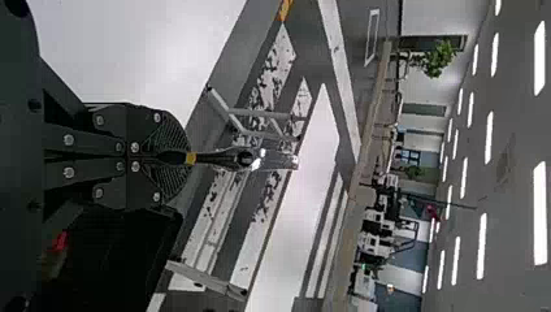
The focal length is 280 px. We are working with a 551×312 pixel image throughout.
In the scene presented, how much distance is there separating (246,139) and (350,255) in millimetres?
5232

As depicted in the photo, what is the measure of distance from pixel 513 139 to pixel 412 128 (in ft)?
22.828

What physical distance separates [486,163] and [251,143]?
5852mm

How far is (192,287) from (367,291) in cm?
729.4

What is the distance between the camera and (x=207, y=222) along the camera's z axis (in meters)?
1.947

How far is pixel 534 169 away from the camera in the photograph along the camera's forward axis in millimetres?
3545

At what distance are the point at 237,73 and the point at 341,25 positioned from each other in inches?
102.57

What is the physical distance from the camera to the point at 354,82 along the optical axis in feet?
16.766

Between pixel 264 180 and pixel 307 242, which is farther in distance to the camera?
pixel 264 180

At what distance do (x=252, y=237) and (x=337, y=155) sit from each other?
270.9 cm

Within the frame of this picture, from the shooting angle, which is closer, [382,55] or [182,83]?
[182,83]

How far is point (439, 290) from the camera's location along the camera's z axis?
816.7 cm

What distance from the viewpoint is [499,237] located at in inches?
179.49

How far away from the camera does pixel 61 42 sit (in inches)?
15.41

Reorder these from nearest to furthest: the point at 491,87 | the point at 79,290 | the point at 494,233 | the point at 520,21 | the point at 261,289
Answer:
1. the point at 79,290
2. the point at 261,289
3. the point at 494,233
4. the point at 520,21
5. the point at 491,87

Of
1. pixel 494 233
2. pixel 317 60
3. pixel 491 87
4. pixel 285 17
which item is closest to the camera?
pixel 285 17

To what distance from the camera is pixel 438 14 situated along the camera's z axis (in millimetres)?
8297

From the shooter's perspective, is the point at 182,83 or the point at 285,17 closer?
the point at 182,83

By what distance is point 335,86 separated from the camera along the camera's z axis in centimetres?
415.5

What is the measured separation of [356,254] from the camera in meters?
8.716

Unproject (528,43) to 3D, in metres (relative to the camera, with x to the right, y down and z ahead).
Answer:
(4.266, -1.914, 4.819)

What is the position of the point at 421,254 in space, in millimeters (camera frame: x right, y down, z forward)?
(5440, 3818, 10769)

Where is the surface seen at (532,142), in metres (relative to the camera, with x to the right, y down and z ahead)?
(3.602, -0.178, 3.998)
